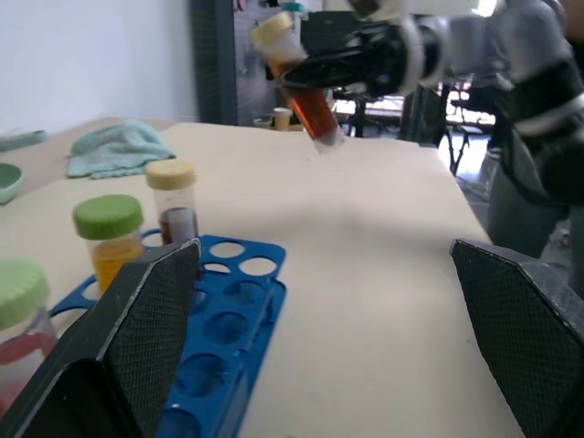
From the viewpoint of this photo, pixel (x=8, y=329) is 13.4 cm away.
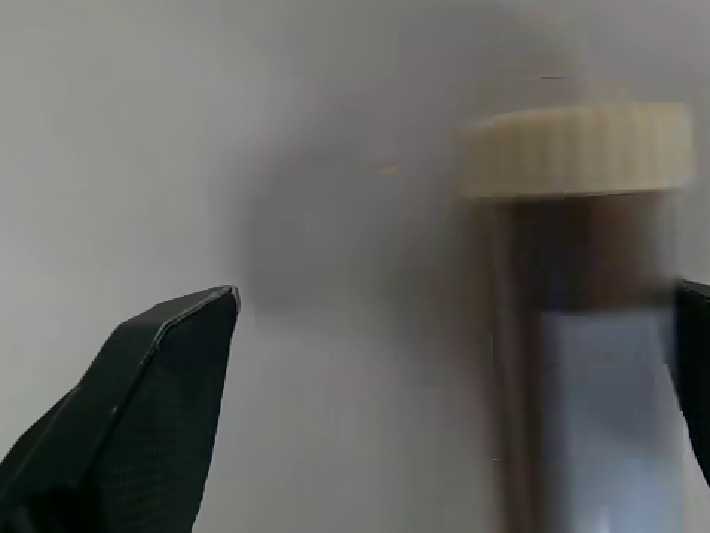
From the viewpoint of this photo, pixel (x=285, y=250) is 11.4 cm away.
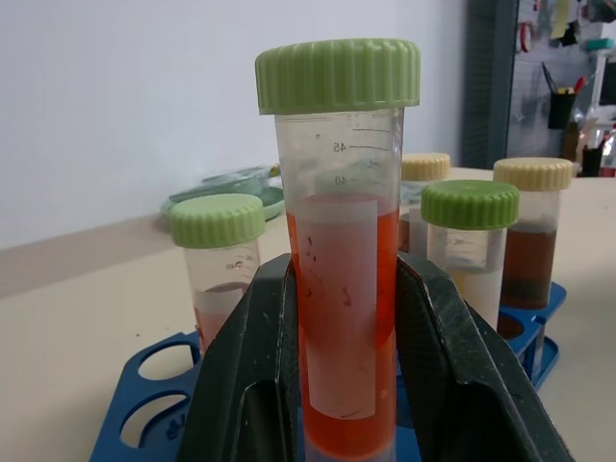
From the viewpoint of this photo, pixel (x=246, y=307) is 7.3 cm away.
